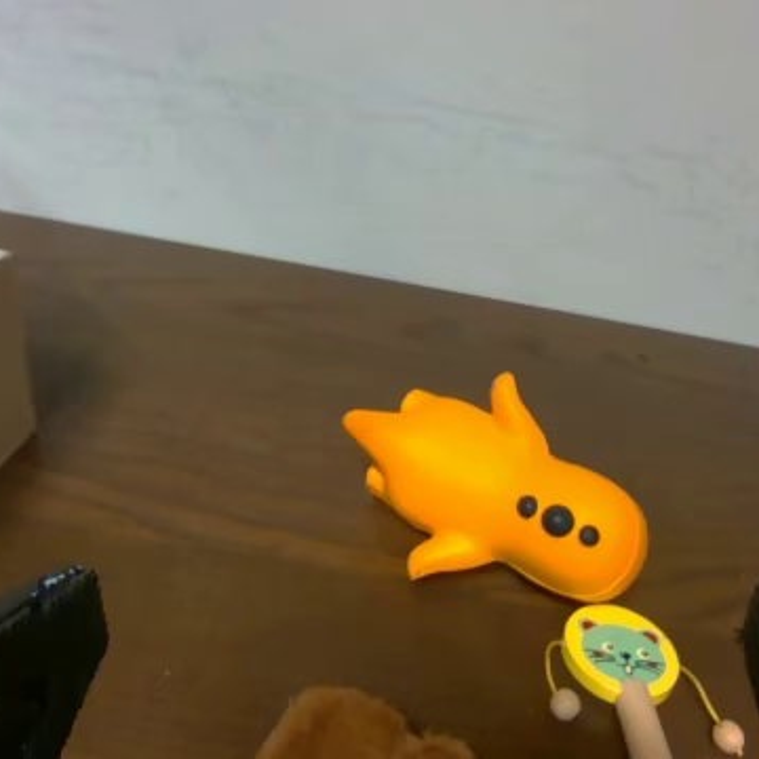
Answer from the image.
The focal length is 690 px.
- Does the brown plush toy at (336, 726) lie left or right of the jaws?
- The brown plush toy at (336, 726)? left.
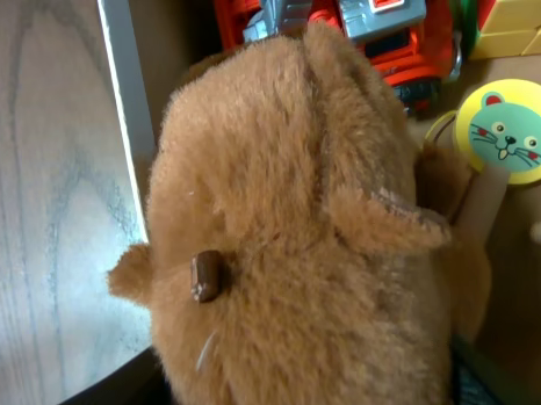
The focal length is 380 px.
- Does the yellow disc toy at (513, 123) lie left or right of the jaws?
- The yellow disc toy at (513, 123)? right.
